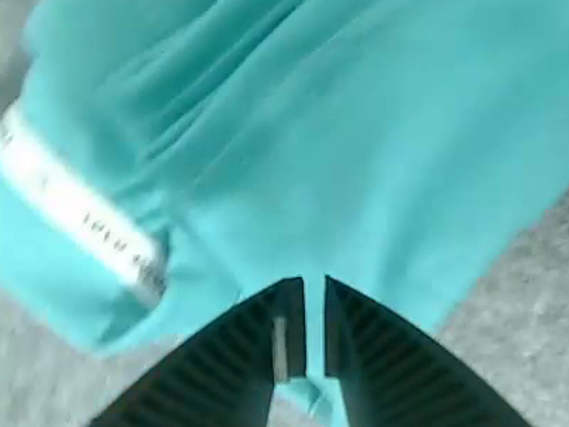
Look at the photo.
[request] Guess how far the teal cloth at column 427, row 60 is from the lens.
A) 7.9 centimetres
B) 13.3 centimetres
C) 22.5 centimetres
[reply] B)
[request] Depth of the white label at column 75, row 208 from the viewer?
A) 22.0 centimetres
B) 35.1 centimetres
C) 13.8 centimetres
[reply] C)
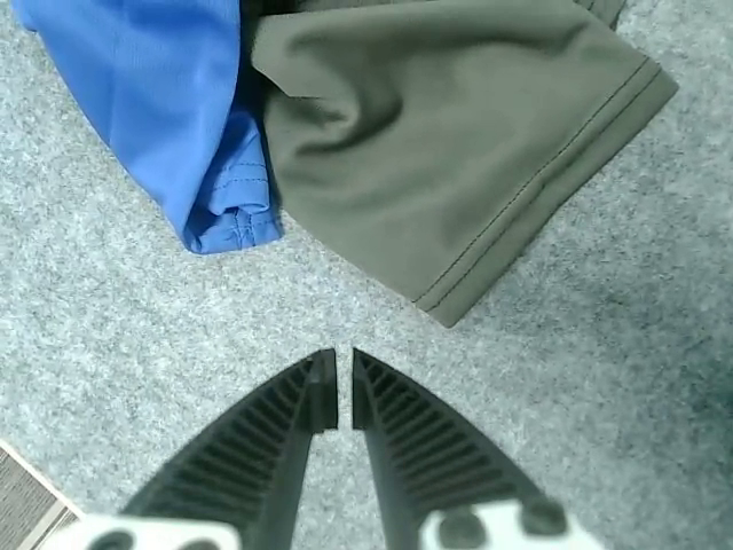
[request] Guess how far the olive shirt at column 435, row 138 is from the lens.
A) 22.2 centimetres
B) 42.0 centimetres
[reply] A)
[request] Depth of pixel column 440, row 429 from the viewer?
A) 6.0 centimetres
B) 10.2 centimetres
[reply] B)
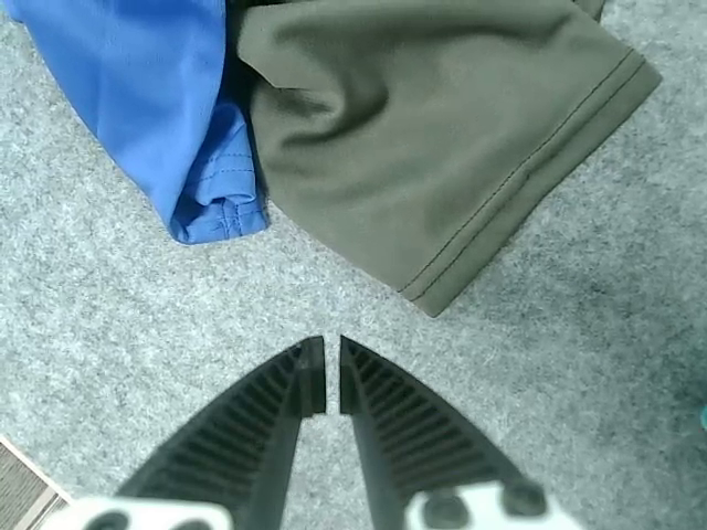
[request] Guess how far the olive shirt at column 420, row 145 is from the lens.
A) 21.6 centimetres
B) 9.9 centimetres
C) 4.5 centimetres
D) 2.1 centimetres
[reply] A)
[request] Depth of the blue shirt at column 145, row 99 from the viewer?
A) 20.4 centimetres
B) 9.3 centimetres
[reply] A)
